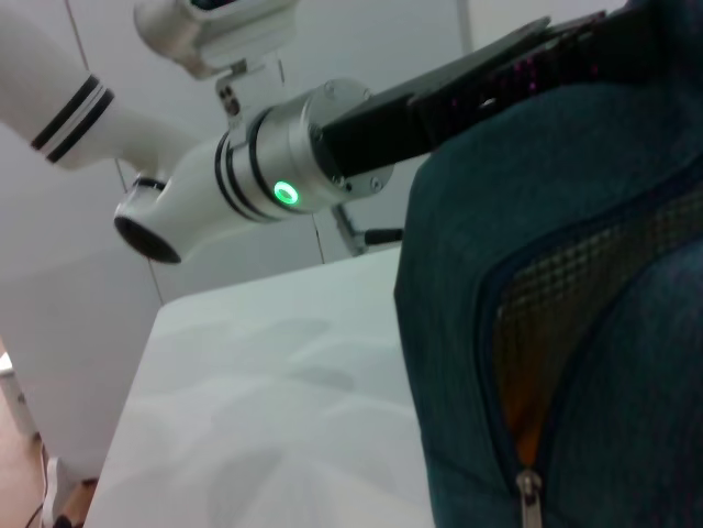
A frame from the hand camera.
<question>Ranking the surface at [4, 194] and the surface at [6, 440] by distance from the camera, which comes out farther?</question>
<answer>surface at [6, 440]</answer>
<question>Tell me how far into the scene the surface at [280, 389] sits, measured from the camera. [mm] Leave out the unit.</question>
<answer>514</answer>
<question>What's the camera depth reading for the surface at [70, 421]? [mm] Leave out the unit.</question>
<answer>1417</answer>
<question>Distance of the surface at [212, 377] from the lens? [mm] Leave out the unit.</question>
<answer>549</answer>
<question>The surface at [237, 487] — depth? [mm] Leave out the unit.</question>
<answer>424</answer>
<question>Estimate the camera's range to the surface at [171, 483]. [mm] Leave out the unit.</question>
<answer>440</answer>
